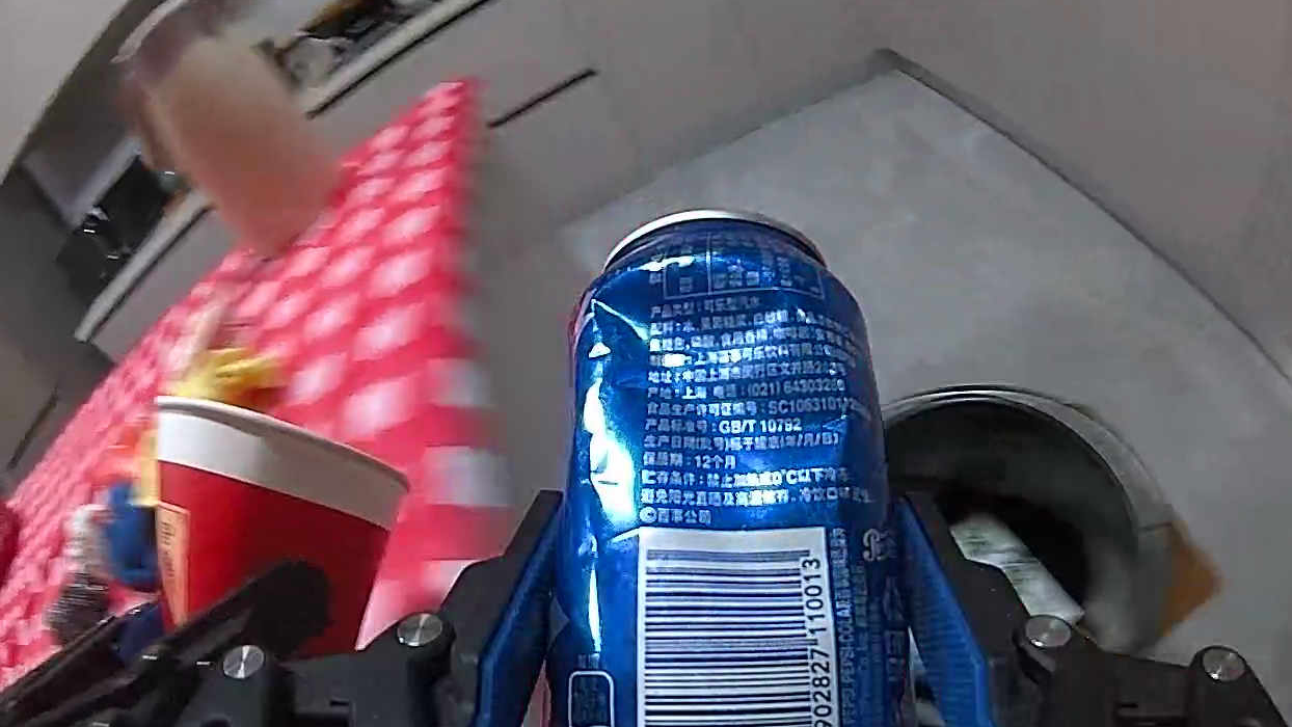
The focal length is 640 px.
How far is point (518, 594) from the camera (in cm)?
8.5
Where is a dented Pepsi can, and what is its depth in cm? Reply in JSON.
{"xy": [725, 507], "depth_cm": 9.2}
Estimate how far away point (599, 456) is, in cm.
9.9
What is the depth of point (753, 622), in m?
0.085
